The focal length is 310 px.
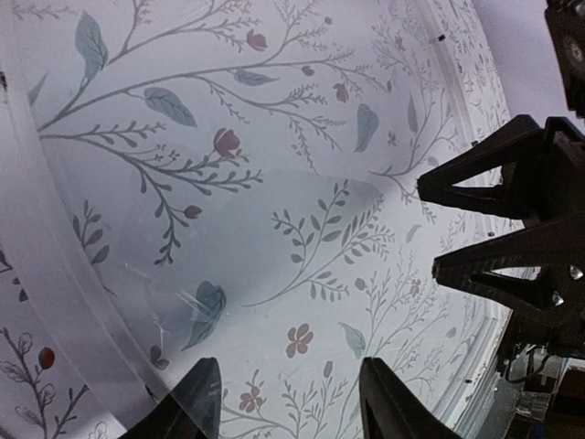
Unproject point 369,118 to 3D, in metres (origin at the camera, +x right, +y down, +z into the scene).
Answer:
(0.047, -0.057, 0.174)

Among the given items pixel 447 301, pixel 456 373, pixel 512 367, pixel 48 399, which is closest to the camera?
pixel 48 399

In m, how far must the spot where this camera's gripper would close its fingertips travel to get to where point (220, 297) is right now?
0.040

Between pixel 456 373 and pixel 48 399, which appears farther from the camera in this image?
pixel 456 373

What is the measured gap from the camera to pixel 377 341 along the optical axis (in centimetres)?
17.5

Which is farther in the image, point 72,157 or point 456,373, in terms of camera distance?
point 456,373

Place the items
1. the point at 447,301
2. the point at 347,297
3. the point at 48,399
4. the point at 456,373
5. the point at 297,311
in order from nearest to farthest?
the point at 48,399
the point at 297,311
the point at 347,297
the point at 447,301
the point at 456,373

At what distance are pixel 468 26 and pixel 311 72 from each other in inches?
14.71

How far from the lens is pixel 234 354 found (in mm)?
117

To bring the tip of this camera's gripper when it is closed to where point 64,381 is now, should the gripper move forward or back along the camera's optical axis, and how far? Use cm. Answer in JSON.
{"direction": "back", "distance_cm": 1.7}

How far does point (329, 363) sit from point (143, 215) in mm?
117

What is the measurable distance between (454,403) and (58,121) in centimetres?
35.6

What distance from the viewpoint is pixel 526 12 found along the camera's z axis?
354mm

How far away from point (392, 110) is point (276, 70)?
9.3 centimetres

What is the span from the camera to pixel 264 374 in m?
0.126

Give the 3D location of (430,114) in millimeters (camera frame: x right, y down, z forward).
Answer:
(113, -81, 225)

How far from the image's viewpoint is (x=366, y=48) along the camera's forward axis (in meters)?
0.178

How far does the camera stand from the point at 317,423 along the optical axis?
0.144m

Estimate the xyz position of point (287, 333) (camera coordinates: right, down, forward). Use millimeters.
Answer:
(-1, 53, 134)

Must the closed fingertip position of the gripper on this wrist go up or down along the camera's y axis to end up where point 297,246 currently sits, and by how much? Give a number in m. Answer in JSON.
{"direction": "up", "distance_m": 0.038}

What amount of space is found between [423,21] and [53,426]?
1.230 ft

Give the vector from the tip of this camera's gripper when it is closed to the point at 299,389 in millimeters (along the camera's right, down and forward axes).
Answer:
(4, 34, 43)

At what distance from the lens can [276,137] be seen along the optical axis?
0.435 ft

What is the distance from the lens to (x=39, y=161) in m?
0.076

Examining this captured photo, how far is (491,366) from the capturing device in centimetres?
35.5

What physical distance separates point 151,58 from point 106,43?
0.019 meters

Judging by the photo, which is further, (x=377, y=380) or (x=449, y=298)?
(x=449, y=298)
